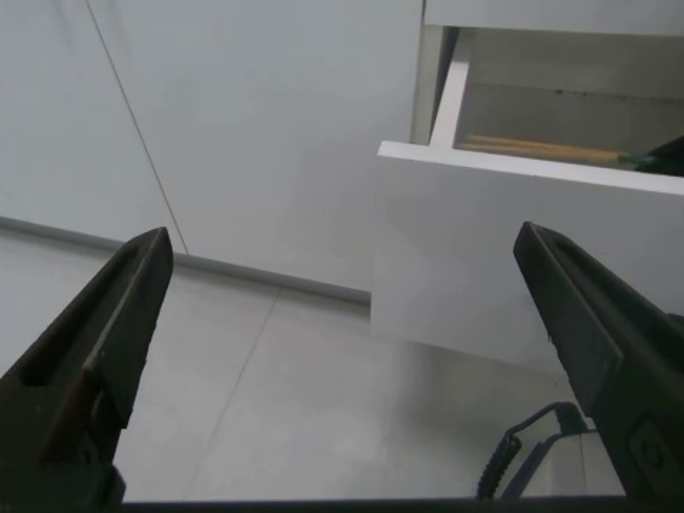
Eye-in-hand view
Where along the depth axis is point (x=500, y=101), counting from the camera?
Options: 26.1 in | 12.8 in
-> 26.1 in
How far does point (x=418, y=436) lie from the point of view of this shot?
Options: 27.7 in | 16.9 in
-> 27.7 in
camera to point (x=299, y=124) distance pls
Options: 22.4 in | 32.4 in
-> 22.4 in
